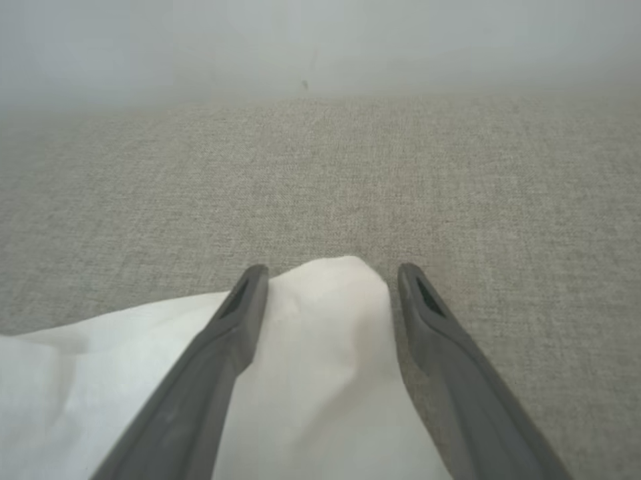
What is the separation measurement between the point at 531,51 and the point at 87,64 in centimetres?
34.5

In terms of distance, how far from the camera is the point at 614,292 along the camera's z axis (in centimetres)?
12.1

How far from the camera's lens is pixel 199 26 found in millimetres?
236

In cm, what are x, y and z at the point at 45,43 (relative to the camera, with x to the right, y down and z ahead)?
(-21.1, -15.1, 25.2)

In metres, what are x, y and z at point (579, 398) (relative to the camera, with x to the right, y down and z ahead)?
(0.087, 0.053, 0.102)

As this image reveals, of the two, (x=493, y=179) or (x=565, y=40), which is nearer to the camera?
(x=493, y=179)

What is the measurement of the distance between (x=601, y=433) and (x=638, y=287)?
0.063m

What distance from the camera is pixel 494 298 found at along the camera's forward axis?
123 millimetres

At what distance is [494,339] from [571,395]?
0.029 metres

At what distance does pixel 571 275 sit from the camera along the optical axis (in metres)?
0.127

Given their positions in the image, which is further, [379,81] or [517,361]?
[379,81]

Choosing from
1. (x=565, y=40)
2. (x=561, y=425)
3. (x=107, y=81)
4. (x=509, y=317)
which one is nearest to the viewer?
(x=561, y=425)

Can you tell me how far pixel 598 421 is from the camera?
0.097m

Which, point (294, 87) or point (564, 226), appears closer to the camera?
point (564, 226)

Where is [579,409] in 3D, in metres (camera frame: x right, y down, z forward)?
(0.085, 0.056, 0.100)

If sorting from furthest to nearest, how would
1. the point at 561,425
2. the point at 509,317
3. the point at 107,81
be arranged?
1. the point at 107,81
2. the point at 509,317
3. the point at 561,425

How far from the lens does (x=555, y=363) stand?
109 millimetres

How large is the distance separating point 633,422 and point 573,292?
0.155 feet

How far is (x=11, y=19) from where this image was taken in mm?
238

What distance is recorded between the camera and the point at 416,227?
0.463ft

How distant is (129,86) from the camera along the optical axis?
279 mm

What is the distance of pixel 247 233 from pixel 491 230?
0.105 meters
